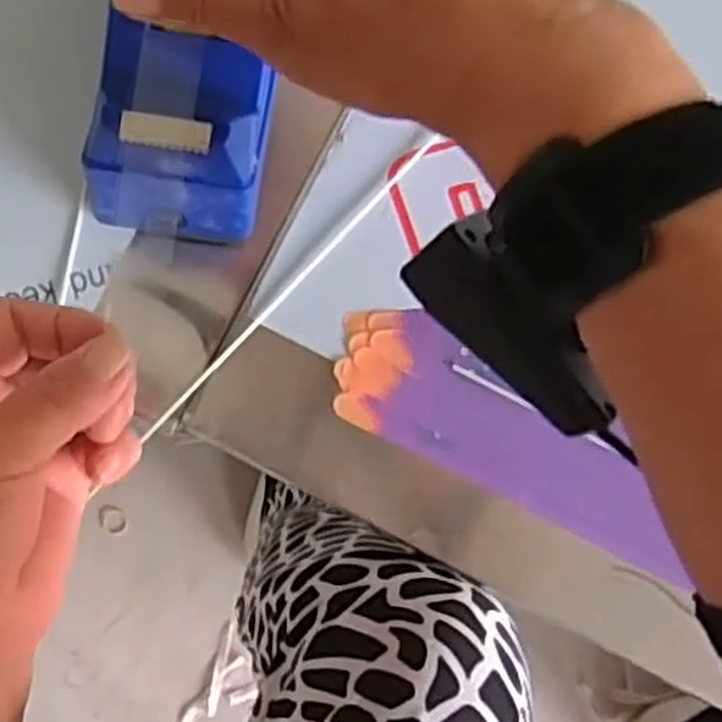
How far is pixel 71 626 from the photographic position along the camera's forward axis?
2.498 ft

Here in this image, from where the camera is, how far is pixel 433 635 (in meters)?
0.347

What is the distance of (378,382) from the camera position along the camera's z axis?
0.388 m

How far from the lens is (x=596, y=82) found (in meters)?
0.211

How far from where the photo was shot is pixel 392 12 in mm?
227

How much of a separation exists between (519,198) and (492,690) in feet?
0.699

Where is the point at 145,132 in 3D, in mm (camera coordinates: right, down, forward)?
(-75, -78, 287)

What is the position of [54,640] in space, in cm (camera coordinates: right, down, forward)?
(-28.6, 26.2, 75.2)

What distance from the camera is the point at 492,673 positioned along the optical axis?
0.353 metres

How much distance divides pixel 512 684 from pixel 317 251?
198 millimetres

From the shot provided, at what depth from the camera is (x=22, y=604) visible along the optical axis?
23.7cm

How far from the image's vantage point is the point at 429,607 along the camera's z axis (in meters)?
0.355

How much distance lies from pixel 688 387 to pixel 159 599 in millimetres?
685

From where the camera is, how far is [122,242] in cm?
37.6

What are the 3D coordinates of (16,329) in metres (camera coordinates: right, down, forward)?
(-0.110, -0.010, 0.256)

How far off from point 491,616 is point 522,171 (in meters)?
0.215

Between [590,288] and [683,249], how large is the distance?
0.022 metres
